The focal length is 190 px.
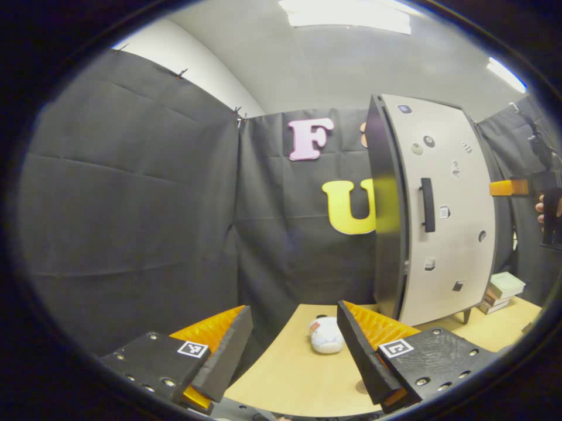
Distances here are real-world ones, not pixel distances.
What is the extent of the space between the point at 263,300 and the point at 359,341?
1153 millimetres

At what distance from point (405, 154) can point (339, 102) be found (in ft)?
8.284

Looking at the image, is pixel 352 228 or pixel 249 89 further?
pixel 249 89

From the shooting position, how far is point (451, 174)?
14.82 inches

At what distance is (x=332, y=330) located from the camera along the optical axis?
0.519 meters

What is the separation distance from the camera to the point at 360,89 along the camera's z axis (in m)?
1.856

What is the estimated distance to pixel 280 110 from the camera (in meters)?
2.700

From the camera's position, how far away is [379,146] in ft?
1.896

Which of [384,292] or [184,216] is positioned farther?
[184,216]

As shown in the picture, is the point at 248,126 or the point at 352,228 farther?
the point at 248,126

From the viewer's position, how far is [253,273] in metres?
1.072

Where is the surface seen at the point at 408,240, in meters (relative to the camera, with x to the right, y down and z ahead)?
(0.348, 0.093, 0.419)

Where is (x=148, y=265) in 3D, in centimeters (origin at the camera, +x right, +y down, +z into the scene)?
(-50.9, 23.3, 55.6)

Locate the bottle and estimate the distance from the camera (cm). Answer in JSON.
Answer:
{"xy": [326, 338], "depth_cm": 48.4}

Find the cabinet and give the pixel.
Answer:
[435,210]

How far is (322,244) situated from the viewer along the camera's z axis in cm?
100.8

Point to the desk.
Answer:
(295, 373)

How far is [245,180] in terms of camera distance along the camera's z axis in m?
1.135

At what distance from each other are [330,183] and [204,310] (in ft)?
3.387

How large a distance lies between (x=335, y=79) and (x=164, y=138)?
88.49 inches
